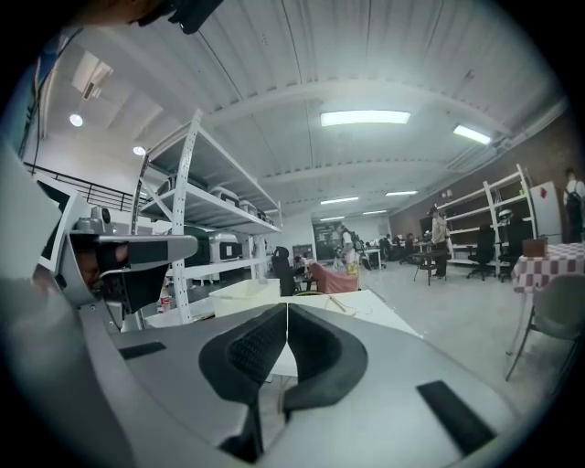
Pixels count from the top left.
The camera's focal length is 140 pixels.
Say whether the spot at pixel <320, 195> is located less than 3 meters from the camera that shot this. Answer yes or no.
no
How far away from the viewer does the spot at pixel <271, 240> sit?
approx. 6.04 meters
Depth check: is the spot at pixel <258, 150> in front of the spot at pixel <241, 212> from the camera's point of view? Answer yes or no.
no
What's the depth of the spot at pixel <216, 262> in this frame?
approx. 0.97 meters
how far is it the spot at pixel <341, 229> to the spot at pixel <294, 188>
approx. 2.03 meters
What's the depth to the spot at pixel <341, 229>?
approx. 2.53 meters
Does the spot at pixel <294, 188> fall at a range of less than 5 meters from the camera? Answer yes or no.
yes
